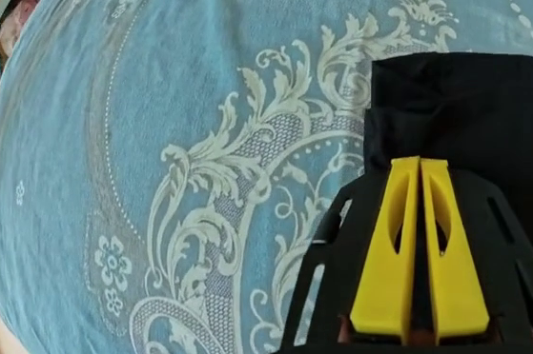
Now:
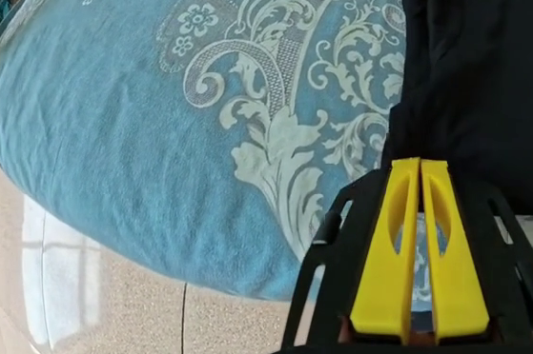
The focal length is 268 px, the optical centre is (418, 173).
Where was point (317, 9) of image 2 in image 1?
[239, 231]
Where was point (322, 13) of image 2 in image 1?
[247, 238]
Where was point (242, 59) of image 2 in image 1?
[175, 328]
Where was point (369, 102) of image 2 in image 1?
out of view
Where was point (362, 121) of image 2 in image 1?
out of view
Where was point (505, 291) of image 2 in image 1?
on the gripper
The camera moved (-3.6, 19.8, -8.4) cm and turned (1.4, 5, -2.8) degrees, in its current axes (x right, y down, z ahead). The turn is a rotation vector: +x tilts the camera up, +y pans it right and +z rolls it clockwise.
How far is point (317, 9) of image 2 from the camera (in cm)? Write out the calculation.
In image 1: (239, 231)
Lens distortion: too large to triangulate
Estimated depth ≈ 22.5 cm
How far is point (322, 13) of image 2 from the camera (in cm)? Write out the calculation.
In image 1: (247, 238)
Lens distortion: too large to triangulate
Estimated depth ≈ 22.7 cm
